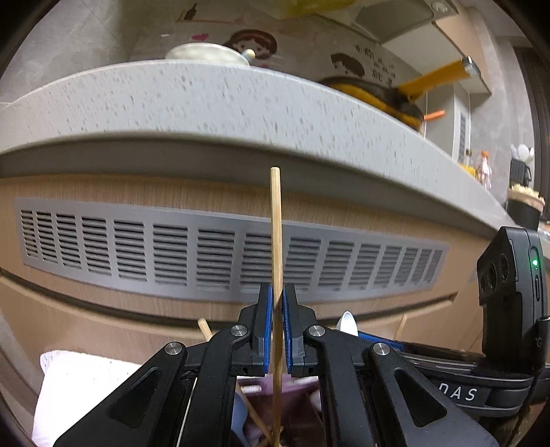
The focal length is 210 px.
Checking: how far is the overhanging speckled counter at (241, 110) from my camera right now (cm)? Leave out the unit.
11.2
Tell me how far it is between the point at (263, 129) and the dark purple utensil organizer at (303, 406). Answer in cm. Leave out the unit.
21.5
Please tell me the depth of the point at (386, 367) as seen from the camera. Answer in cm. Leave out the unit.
5.2
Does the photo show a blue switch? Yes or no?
no
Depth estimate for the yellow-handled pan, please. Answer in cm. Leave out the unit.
30.7
